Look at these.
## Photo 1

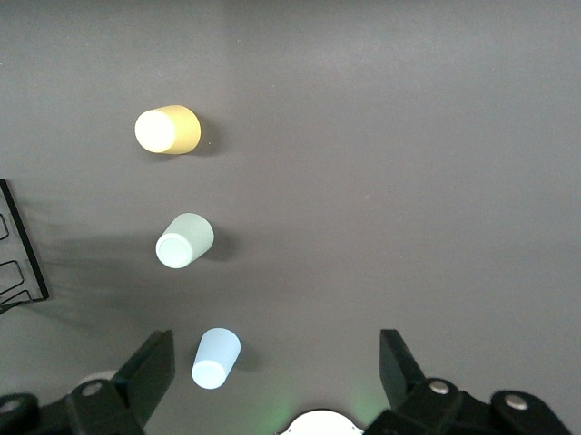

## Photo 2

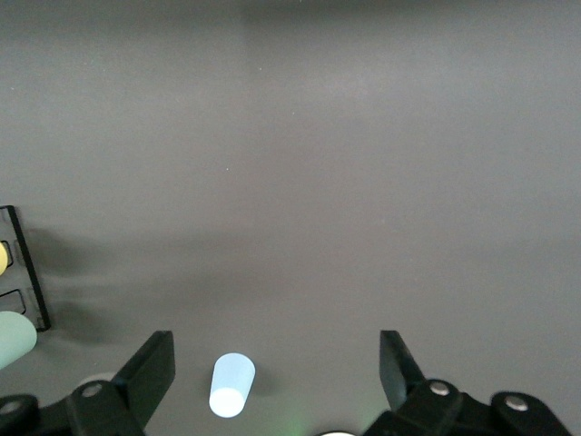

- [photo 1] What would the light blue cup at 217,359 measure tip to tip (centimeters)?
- I make the light blue cup at 217,359 about 10.4 centimetres.
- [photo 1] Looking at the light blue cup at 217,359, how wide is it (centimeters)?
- About 6.8 centimetres, judging by the image.
